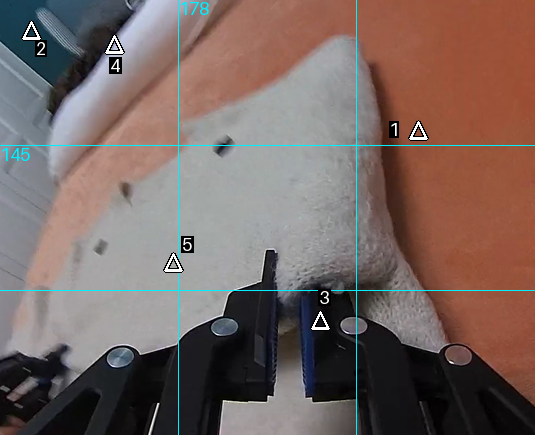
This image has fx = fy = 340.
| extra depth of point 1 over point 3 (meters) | 0.078 |
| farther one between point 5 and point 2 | point 2 |
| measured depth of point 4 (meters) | 0.730 |
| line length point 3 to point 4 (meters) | 0.894 |
